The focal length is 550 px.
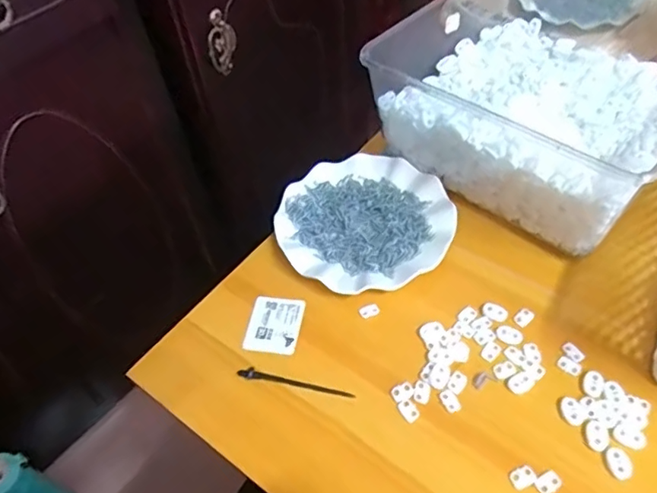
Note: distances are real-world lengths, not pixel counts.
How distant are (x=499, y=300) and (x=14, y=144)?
0.568 m

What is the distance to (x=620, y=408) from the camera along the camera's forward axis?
1.454ft

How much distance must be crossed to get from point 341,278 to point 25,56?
41.1cm

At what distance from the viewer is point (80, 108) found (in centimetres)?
68.1

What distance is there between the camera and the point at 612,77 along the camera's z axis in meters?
0.612

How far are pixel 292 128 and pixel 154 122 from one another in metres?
0.275

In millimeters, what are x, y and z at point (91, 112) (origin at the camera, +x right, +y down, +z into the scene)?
(-304, -171, 700)

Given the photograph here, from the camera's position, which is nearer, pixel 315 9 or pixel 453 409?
pixel 453 409

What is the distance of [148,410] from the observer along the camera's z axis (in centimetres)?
102.5

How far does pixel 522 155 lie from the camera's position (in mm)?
509

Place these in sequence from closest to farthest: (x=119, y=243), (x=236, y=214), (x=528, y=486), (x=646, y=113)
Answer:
(x=528, y=486), (x=646, y=113), (x=119, y=243), (x=236, y=214)

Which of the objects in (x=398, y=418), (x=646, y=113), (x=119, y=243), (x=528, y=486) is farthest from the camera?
(x=119, y=243)

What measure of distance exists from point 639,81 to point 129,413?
3.135ft

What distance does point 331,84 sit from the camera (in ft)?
3.235

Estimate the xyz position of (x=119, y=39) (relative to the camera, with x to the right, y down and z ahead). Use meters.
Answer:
(-0.254, -0.251, 0.661)

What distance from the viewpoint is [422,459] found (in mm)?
440

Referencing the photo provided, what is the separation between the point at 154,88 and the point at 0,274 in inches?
12.39

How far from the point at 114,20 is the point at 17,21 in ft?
0.365

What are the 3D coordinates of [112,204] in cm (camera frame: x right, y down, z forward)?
(-31.3, -6.1, 79.3)

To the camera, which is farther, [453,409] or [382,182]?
[382,182]

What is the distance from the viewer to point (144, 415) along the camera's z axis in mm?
1019

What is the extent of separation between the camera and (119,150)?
2.512 ft

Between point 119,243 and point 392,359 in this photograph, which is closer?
point 392,359
